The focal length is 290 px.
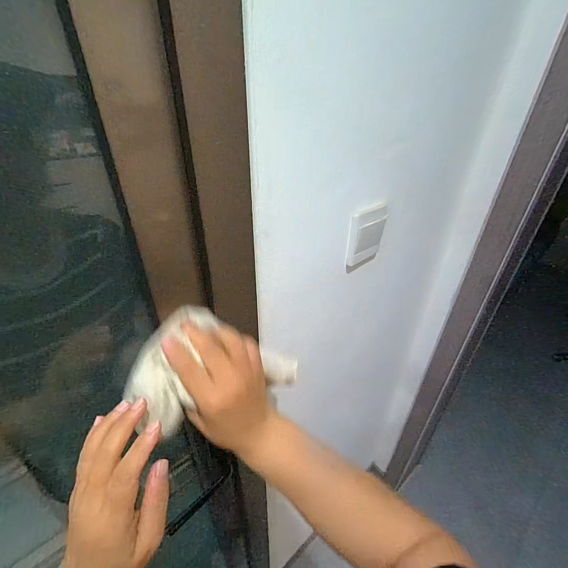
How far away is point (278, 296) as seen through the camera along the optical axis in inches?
49.39

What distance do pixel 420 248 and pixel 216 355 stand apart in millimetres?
814

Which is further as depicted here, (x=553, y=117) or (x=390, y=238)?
(x=390, y=238)

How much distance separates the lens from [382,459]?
1.251 meters

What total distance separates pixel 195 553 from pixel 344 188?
1475 mm

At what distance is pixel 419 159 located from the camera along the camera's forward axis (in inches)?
34.64

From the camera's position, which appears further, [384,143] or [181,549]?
[181,549]

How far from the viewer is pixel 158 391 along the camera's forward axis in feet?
0.998

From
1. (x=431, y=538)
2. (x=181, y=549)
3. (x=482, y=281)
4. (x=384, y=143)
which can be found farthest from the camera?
(x=181, y=549)

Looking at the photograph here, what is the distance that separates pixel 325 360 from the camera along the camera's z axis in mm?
1260

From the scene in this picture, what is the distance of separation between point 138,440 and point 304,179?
3.286 feet

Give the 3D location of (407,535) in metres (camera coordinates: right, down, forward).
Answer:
(0.120, 0.246, 0.283)

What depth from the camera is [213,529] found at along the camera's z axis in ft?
3.628

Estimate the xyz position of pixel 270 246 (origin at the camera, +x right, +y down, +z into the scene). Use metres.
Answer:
(-0.056, -0.159, 1.233)

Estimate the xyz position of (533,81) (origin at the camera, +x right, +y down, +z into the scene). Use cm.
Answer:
(49.4, -40.1, 57.5)

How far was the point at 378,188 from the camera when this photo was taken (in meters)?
1.000

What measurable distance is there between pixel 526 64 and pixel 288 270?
0.890m

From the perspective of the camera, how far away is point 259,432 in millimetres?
303

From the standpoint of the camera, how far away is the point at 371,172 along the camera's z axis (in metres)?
0.998

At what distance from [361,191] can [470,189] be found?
36.6 cm

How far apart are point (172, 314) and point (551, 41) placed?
813 mm

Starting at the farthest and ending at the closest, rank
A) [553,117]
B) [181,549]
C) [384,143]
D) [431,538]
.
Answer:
[181,549] → [384,143] → [553,117] → [431,538]

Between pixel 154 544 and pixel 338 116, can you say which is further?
pixel 338 116
